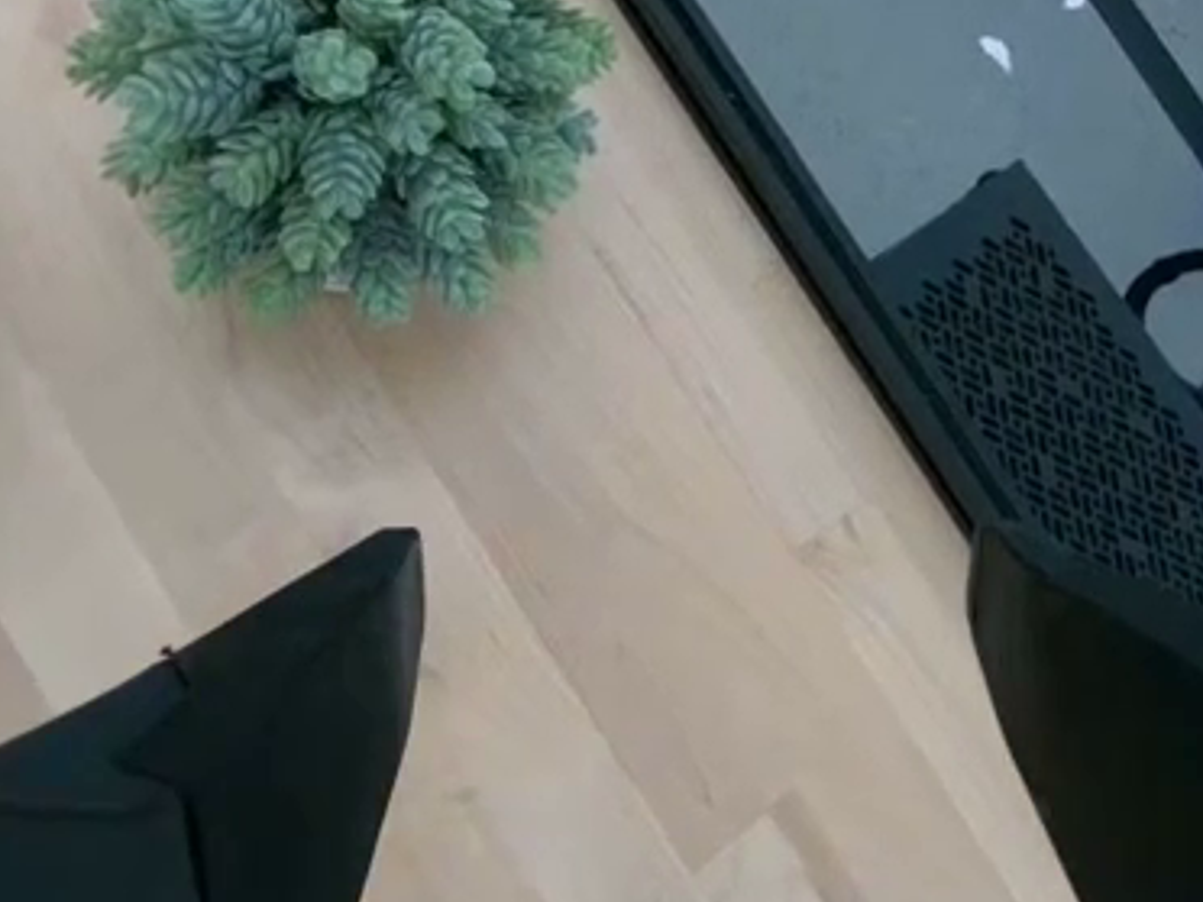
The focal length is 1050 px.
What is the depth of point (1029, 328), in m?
0.754
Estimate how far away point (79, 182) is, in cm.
35.9
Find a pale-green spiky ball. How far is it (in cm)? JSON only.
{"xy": [341, 56], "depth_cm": 24.7}
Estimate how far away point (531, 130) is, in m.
0.290
